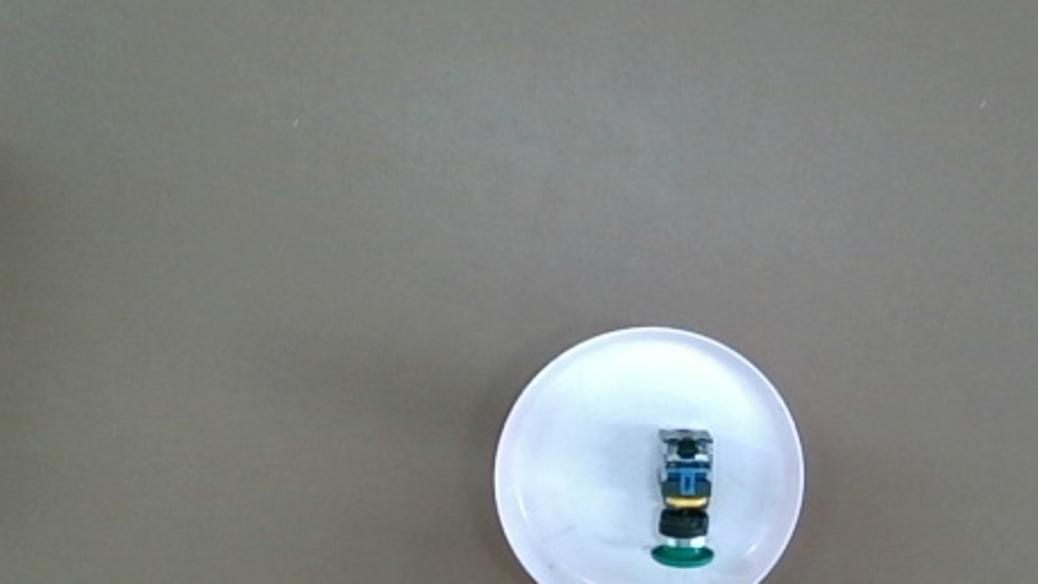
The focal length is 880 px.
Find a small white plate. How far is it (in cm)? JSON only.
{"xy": [578, 462], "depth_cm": 54.3}
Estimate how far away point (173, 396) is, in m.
0.54
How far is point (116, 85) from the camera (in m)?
0.51
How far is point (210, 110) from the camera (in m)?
0.51
